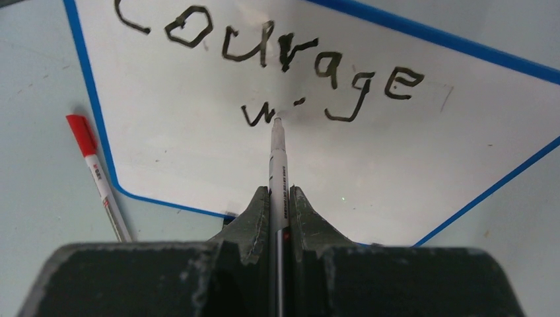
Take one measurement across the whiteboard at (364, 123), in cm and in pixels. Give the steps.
Actual size ≈ 29.9 cm
Edge pixels: (83, 71), (541, 156)
Apparent size = √((541 - 83)² + (156 - 71)²) = 466 px
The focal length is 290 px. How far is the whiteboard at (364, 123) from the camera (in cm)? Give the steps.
Depth = focal length × actual size / apparent size = 290 × 29.9 / 466 = 18.6 cm
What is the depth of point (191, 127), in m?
0.195
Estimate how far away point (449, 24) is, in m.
0.341
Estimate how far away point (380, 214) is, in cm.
26.0
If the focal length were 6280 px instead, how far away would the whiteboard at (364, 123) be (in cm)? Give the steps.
Depth = focal length × actual size / apparent size = 6280 × 29.9 / 466 = 402.9 cm
